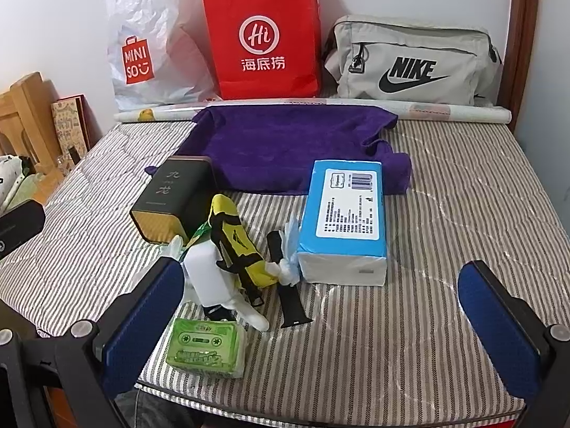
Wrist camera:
1. What's the blue tissue pack seen at (342, 248)'s width (m)?
0.089
2. How far from the camera would you say the blue tissue pack seen at (342, 248) is (m)?
0.312
